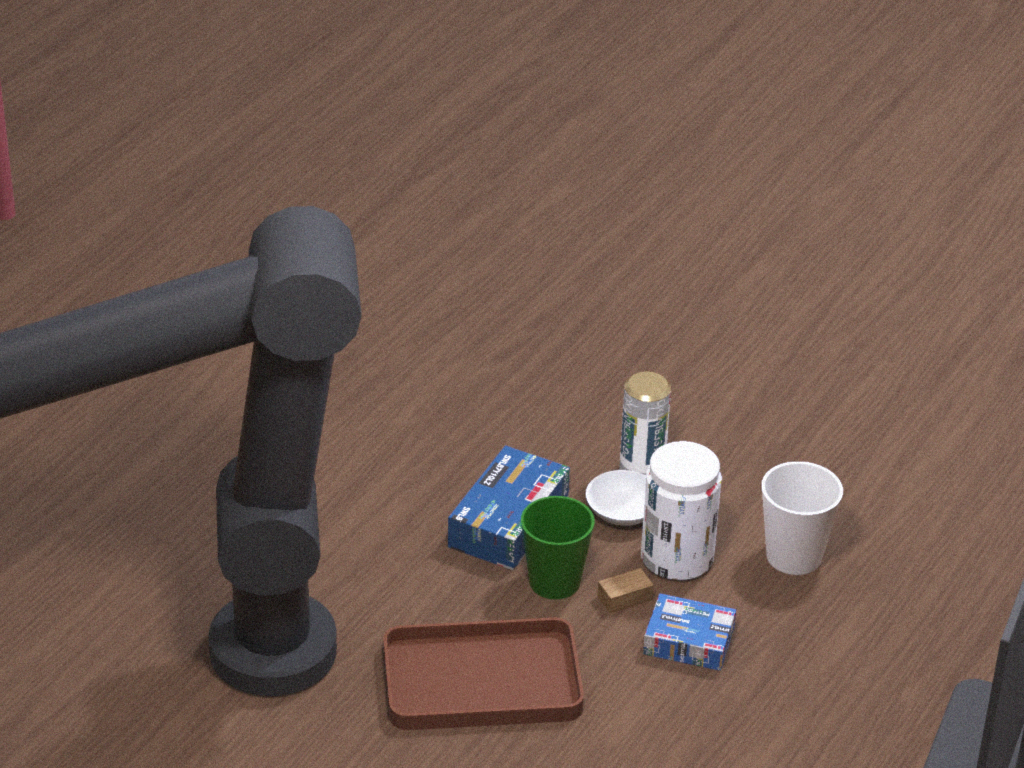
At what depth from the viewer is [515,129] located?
12.116ft

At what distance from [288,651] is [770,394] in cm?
73.9

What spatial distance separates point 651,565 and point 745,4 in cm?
126.1

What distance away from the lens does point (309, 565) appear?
273.2cm

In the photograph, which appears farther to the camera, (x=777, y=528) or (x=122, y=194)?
(x=122, y=194)

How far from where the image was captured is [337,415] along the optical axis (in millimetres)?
3199

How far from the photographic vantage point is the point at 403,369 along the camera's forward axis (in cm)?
327.1

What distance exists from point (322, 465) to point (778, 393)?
0.56 metres

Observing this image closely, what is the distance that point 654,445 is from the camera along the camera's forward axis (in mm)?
3069

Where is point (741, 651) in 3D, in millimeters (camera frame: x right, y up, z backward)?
(248, -289, -2900)

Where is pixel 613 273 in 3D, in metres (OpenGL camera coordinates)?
(0.130, 0.141, -3.436)

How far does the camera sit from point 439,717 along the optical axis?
109.84 inches

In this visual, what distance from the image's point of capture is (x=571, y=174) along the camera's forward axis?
361.0cm

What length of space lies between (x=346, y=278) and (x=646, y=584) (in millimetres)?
604

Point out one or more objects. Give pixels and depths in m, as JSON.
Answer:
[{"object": "box", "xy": [503, 506], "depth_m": 3.007}, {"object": "jar", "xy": [681, 510], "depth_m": 2.915}]

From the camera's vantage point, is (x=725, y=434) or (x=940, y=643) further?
(x=725, y=434)

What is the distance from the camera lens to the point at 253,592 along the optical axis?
108.18 inches

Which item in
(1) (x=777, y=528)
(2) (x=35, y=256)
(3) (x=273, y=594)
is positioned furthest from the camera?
(2) (x=35, y=256)
